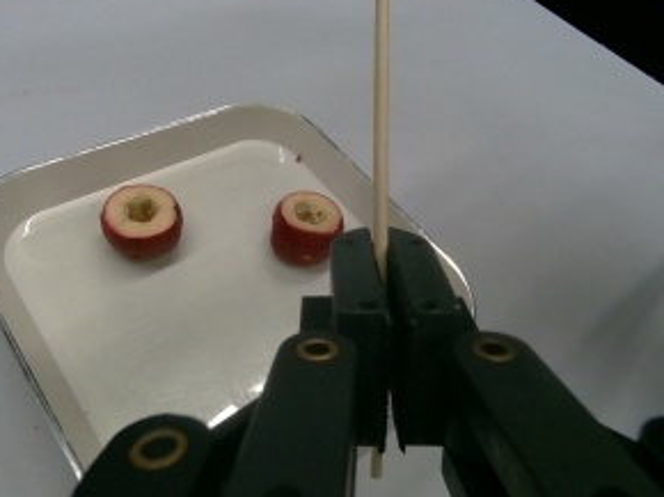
Q: On screen, must the red hawthorn-like fruit seen at (140, 218) move down or up to reach the tray seen at (147, 340)?
A: down
Q: Is the red hawthorn-like fruit seen at (140, 218) too wide to fit in the gripper, which opens to 0.01 metres? Yes or no?
A: yes
